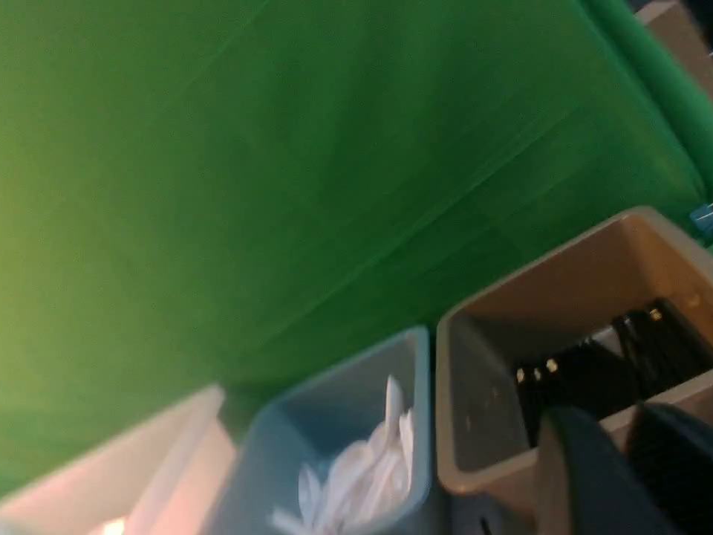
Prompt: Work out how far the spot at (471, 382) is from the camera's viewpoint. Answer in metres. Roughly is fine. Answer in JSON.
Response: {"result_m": 0.58}

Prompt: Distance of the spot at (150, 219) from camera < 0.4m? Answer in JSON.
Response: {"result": false}

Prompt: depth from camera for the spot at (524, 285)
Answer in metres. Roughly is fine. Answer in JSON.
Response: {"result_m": 0.65}

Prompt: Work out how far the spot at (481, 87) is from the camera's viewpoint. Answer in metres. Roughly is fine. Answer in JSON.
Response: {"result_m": 0.61}

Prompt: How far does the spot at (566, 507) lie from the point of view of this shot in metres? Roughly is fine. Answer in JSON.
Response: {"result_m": 0.08}

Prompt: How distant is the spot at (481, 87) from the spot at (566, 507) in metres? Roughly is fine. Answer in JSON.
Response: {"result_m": 0.57}

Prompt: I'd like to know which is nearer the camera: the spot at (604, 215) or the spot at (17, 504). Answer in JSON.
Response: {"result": "spot at (604, 215)"}

